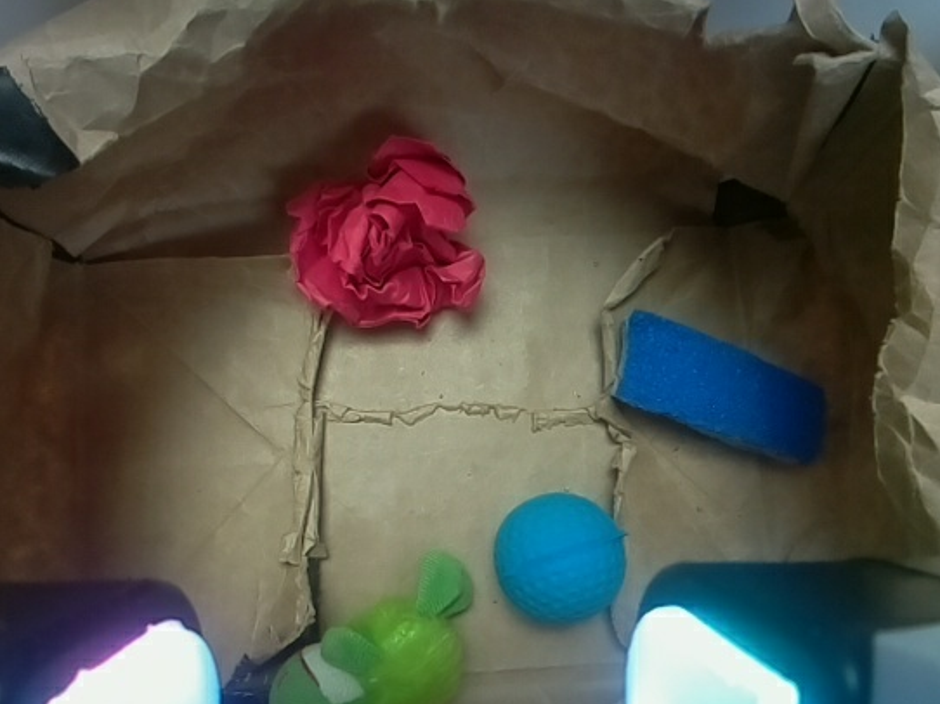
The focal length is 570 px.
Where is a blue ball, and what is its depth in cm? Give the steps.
Position in the image: (562, 555)
Edge pixels: (493, 559), (625, 559)
Size in the image = 625 - 493 = 132 px
Physical size: about 3.9 cm
Distance from the camera = focal length * physical size / size in the image = 570 * 3.9 / 132 = 16.8 cm
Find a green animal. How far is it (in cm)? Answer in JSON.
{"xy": [368, 682], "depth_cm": 16.0}
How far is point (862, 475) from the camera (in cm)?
16.4
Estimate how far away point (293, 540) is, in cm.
19.7
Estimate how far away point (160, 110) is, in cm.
12.1
